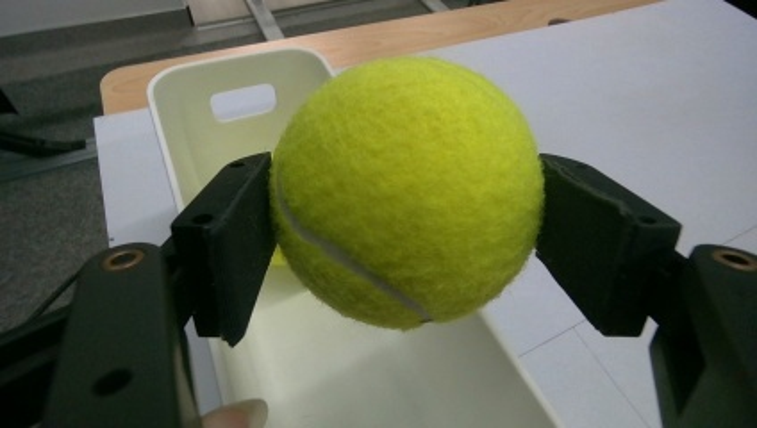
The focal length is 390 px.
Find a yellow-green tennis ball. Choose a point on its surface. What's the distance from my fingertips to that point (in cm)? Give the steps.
Where the fingertips would meet: pixel (395, 197), depth ≈ 10.8 cm
Yellow-green tennis ball: pixel (407, 182), depth ≈ 6.5 cm
Ahead = object depth - fingertip depth = 6.5 - 10.8 = -4.3 cm
Right of the fingertips ≈ 0.0 cm
Down from the fingertips ≈ -0.1 cm
Straight-line distance = √(ahead² + right² + down²) = √((-4.3)² + 0.0² + (-0.1)²) = 4.3 cm
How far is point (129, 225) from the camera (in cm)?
26.8
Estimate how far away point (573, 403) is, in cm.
21.7
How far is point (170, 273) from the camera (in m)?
0.073
